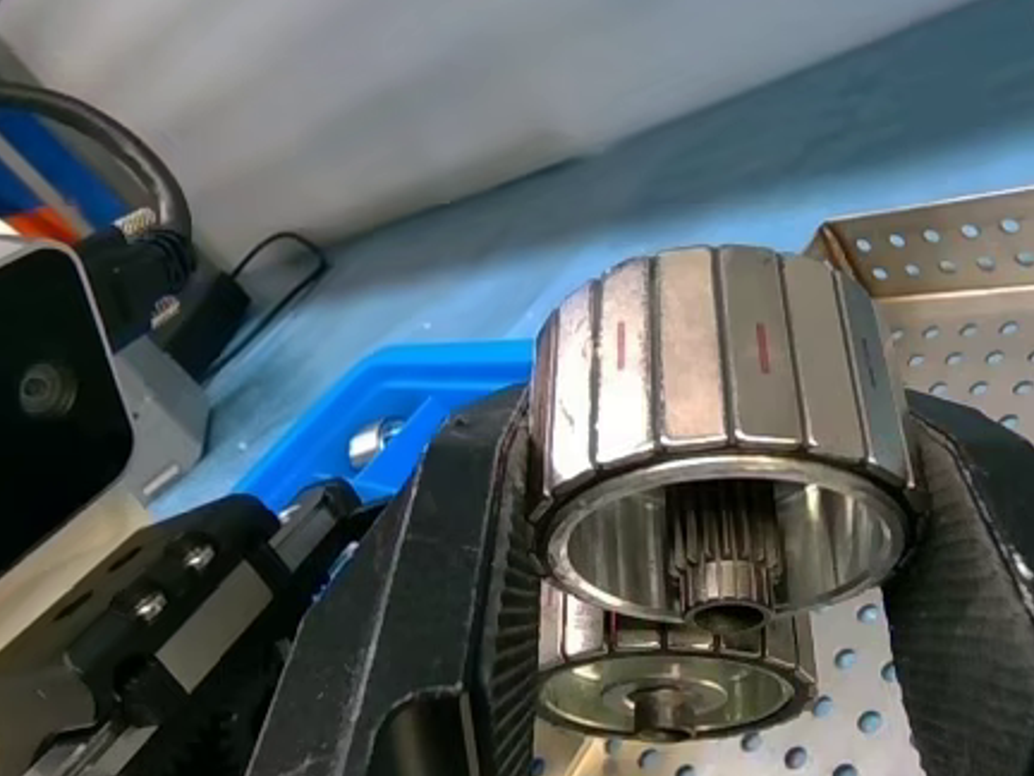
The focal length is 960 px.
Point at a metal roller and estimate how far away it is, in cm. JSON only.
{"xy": [724, 439], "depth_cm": 7.1}
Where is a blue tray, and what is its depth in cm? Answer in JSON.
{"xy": [415, 384], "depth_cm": 46.6}
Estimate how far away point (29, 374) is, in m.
0.131
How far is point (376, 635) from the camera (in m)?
0.062
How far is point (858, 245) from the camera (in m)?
0.360
